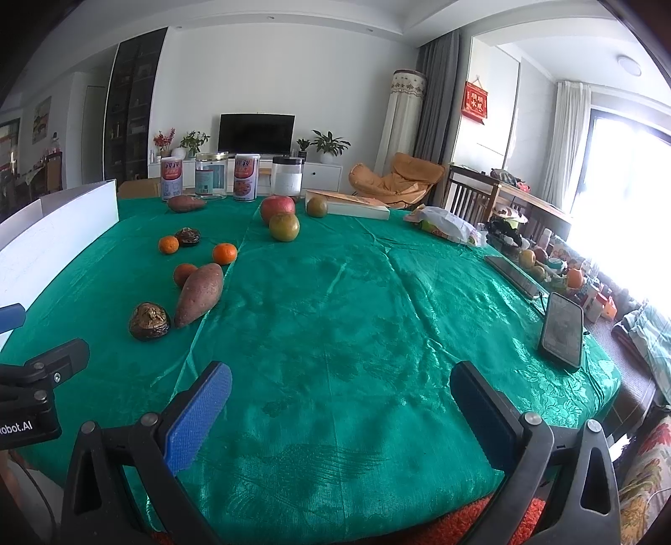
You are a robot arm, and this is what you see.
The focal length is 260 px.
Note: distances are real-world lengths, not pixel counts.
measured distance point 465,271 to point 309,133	286.4 cm
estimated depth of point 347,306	29.1 cm
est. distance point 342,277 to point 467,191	219.1 cm
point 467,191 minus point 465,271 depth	156.3 cm
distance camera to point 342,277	34.4 cm
